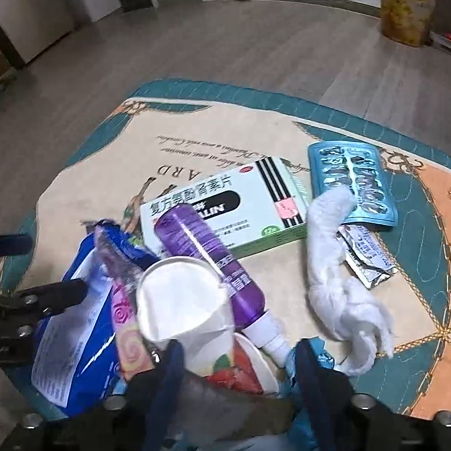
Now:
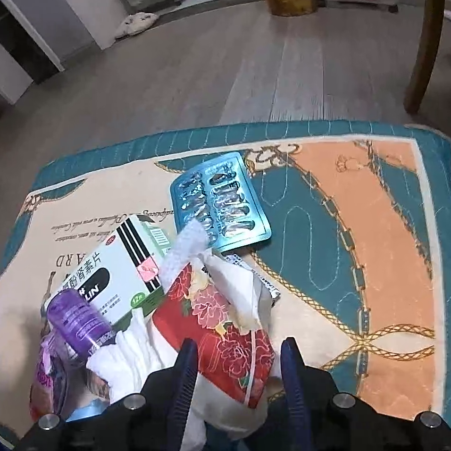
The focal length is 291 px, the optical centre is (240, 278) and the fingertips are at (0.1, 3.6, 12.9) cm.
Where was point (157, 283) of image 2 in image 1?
[295, 223]
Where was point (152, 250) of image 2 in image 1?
[294, 193]
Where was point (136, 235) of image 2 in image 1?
[277, 174]
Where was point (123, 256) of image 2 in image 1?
[260, 188]
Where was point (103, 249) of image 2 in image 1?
[236, 175]
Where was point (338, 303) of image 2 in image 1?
[432, 296]
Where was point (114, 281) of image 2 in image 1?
[245, 207]
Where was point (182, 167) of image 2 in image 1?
[320, 136]
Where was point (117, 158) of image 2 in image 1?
[252, 101]
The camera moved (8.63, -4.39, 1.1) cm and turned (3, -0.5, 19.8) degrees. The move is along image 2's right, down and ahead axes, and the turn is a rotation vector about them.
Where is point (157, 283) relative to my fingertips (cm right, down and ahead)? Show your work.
Match in image 1: (295, 223)
Lens distortion: small
Without the rotation = (295, 223) rotated by (-3, 0.5, -19.8) degrees = (278, 223)
Shift in x = 278 - 157 = 121 px
Pixels from centre = 278 - 240 = 38 px
Depth = (focal length * move right - pixels from centre * move ahead) / shift = (291 * 8.63 - 38 * 1.1) / 121 = (2511.33 - 41.8) / 121 = 2469.53 / 121 = 20.4 cm
Right of the camera: about -6.0 cm
Down from the camera: about 0.4 cm
From the fingertips = (right, down, depth) - fingertips = (-6.0, 0.4, 20.4) - (0.1, 3.6, 12.9) = (-6.1, -3.2, 7.5) cm
Is that point where the fingertips would close? no
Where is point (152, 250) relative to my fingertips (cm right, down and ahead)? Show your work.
Match in image 1: (294, 193)
Lens distortion: small
Without the rotation = (294, 193) rotated by (-3, 0.5, -19.8) degrees = (267, 196)
Shift in x = 267 - 152 = 115 px
Pixels from centre = 267 - 240 = 27 px
Depth = (focal length * move right - pixels from centre * move ahead) / shift = (291 * 8.63 - 27 * 1.1) / 115 = (2511.33 - 29.7) / 115 = 2481.63 / 115 = 21.6 cm
Right of the camera: about -6.8 cm
Down from the camera: about -2.2 cm
From the fingertips = (right, down, depth) - fingertips = (-6.8, -2.2, 21.6) - (0.1, 3.6, 12.9) = (-6.9, -5.8, 8.7) cm
Is that point where the fingertips would close? no
